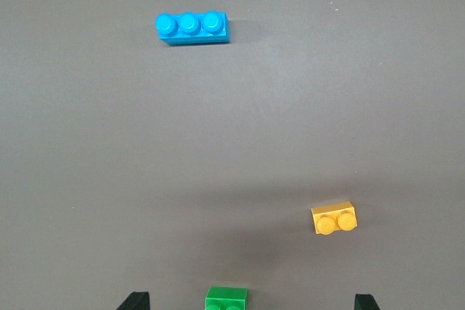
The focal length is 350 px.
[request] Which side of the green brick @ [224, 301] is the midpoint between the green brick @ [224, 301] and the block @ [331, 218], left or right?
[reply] right
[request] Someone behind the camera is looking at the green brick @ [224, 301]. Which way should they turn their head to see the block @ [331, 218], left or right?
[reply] right
